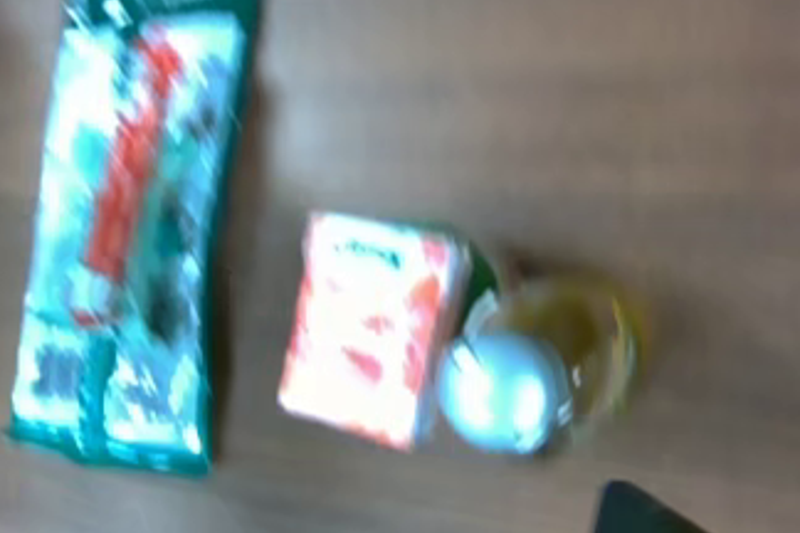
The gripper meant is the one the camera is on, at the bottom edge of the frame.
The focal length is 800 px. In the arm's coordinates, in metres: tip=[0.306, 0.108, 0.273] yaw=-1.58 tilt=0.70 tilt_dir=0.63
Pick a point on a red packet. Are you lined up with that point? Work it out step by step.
Red packet: at (386, 267)
Going straight down, the gripper lands at: (507, 414)
Error right in the image ≈ -0.051 m
Error up in the image ≈ 0.042 m
Image right, in the arm's axes = (cos(yaw), sin(yaw)) = (cos(-1.58), sin(-1.58)) = (-0.009, -1.000)
Image up, in the arm's axes = (-sin(yaw), cos(yaw)) = (1.000, -0.009)
Move = error right × image right + error up × image up = -0.051 × (-0.009, -1.000) + 0.042 × (1.000, -0.009) = (0.042, 0.051) m
New position = tip + move = (0.306, 0.108) + (0.042, 0.051) = (0.348, 0.159) m
Length of the move = √(0.042² + 0.051²) = 0.066 m
Lined up (within 0.02 m)? 0.066 ≥ 0.02, so no
